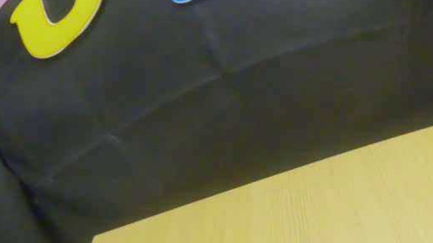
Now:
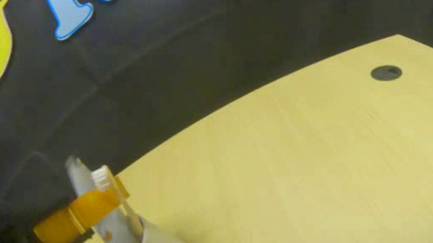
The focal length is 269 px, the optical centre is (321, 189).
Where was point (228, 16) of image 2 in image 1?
[408, 30]
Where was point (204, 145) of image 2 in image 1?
[374, 187]
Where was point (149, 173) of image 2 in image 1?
[284, 205]
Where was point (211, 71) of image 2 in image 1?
[374, 90]
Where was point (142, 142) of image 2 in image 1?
[262, 157]
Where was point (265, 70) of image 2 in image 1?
[429, 103]
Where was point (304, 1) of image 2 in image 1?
out of view
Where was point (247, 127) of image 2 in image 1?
out of view
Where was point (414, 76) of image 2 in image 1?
out of view
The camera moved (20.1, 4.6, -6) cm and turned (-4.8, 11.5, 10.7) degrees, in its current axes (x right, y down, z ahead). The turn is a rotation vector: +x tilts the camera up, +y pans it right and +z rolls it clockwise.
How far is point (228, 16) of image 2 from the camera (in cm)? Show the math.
Same point in image 1: (408, 30)
Lens distortion: too large to triangulate
Estimated depth ≈ 41.2 cm
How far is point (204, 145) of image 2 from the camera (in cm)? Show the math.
Same point in image 1: (374, 187)
Lens distortion: too large to triangulate
Estimated depth ≈ 43.7 cm
